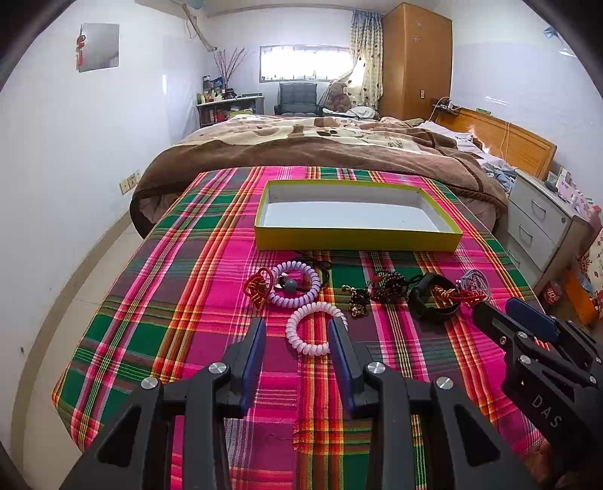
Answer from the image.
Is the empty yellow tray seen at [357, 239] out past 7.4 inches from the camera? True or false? True.
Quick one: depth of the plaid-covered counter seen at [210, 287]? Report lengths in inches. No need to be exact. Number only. 9
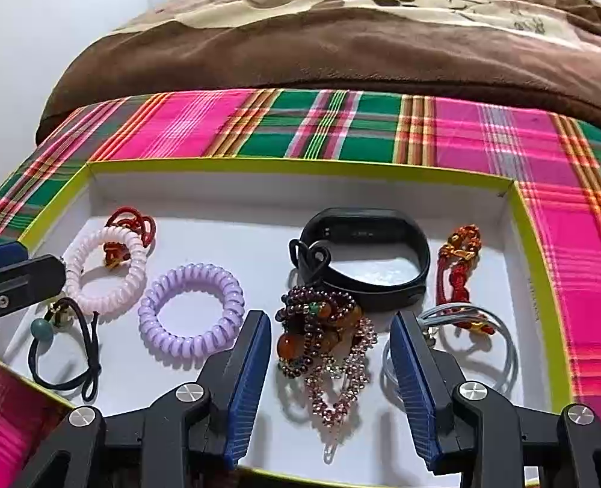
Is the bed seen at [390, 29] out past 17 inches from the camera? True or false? True.
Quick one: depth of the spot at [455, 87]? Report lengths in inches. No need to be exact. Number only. 21
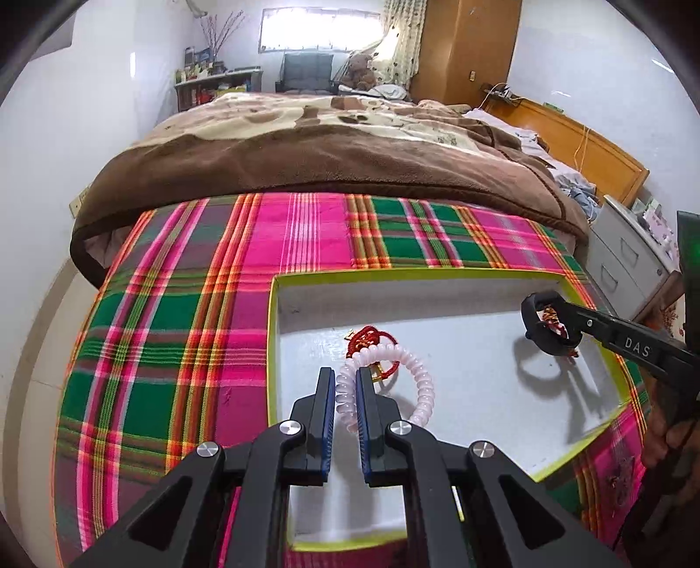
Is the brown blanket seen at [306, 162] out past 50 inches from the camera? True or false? False.
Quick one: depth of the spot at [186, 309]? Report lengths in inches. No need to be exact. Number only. 7
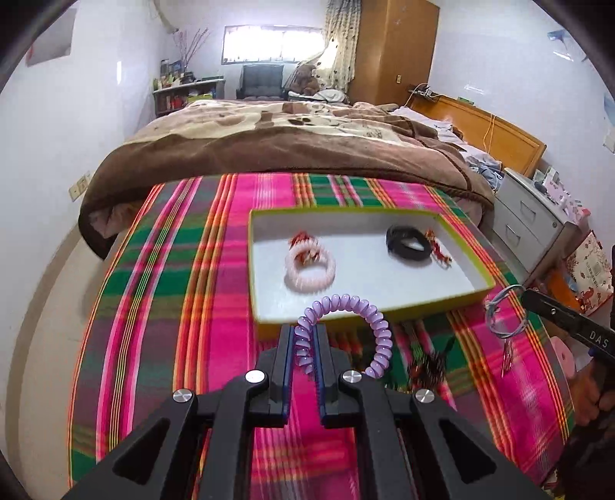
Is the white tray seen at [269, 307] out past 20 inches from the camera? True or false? False.
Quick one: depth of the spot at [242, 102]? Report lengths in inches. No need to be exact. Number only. 55
